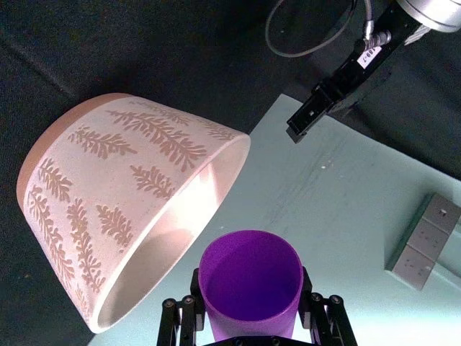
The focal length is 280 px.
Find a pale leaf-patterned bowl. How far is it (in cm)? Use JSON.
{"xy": [122, 189], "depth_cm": 11.2}
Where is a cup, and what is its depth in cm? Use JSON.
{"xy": [251, 282], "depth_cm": 16.7}
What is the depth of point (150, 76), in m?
0.178
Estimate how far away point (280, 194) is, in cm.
82.9
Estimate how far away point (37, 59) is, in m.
0.109
